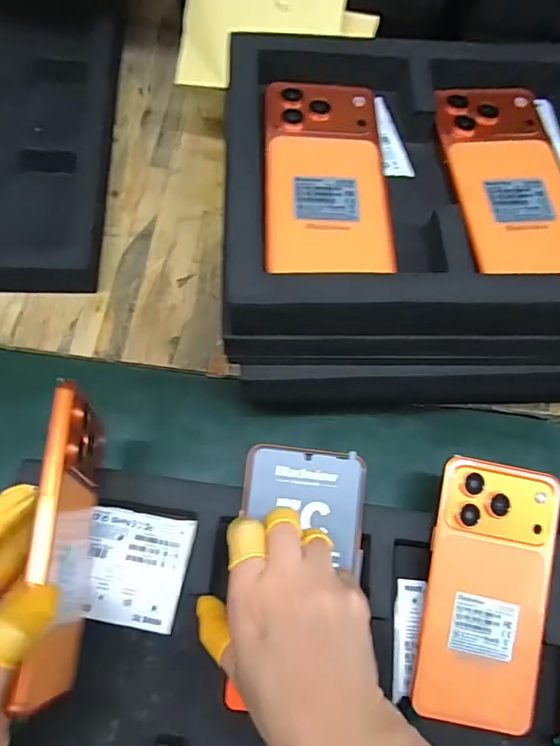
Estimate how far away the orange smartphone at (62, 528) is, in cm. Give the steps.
Opposite edges: (75, 382), (29, 714)
Physical size across the view ≈ 18.3 cm
Size in pixels = √((75 − 29)² + (714 − 382)²) = 335 px
Focal length ≈ 490 px
Depth = focal length × physical size ÷ size in pixels = 490 × 18.3 ÷ 335 = 26.8 cm
